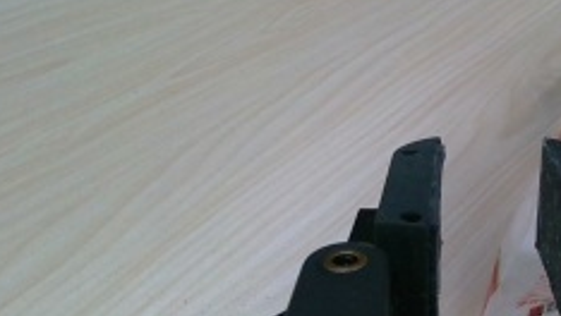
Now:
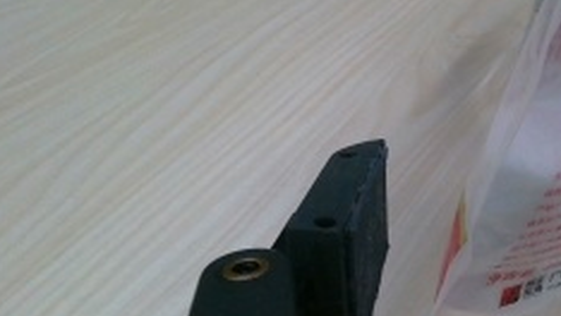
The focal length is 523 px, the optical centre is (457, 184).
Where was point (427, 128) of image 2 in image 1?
[515, 148]
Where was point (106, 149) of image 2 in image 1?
[247, 136]
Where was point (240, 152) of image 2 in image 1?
[354, 151]
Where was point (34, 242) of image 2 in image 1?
[190, 206]
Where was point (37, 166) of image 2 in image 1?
[194, 144]
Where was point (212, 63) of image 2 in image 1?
[334, 72]
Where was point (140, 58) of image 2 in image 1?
[277, 62]
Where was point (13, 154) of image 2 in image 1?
[176, 132]
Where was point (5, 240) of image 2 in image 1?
[169, 201]
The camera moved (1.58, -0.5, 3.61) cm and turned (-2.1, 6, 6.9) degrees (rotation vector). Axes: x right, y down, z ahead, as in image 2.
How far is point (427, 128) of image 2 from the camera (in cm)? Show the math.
Match in image 1: (515, 148)
Lens distortion: small
With the camera's turn undone = (515, 148) rotated by (2.1, -6, -6.9) degrees = (454, 126)
Parallax in x = 454 - 427 = 27 px
Pixels from centre = 454 - 457 = -3 px
Depth = (focal length × move right - pixels from centre × move ahead) / parallax = (523 × 1.58 - (-3) × 3.61) / 27 = (826.34 - (-10.83)) / 27 = 837.17 / 27 = 31.0 cm
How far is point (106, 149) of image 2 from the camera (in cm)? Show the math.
Match in image 1: (247, 136)
Lens distortion: small
With the camera's turn undone = (247, 136) rotated by (2.1, -6, -6.9) degrees = (174, 144)
Parallax in x = 174 - 106 = 68 px
Pixels from centre = 174 - 457 = -283 px
Depth = (focal length × move right - pixels from centre × move ahead) / parallax = (523 × 1.58 - (-283) × 3.61) / 68 = (826.34 - (-1021.63)) / 68 = 1847.97 / 68 = 27.2 cm
